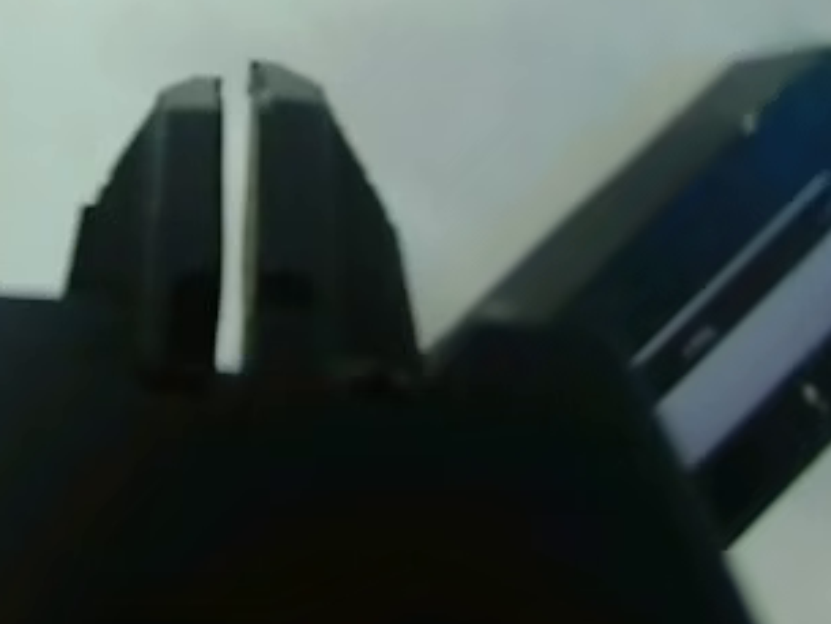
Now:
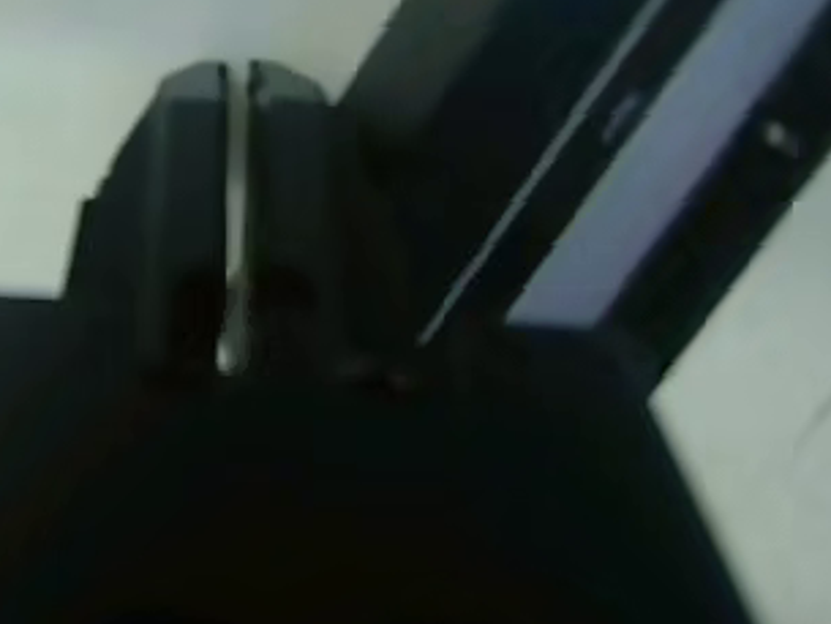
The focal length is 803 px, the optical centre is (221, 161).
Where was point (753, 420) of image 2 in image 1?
out of view
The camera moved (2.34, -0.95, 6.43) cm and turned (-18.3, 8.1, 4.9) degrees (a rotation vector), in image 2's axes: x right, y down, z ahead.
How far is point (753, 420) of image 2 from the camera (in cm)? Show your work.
Match in image 1: out of view, so can't triangulate
Depth ~ 15.4 cm
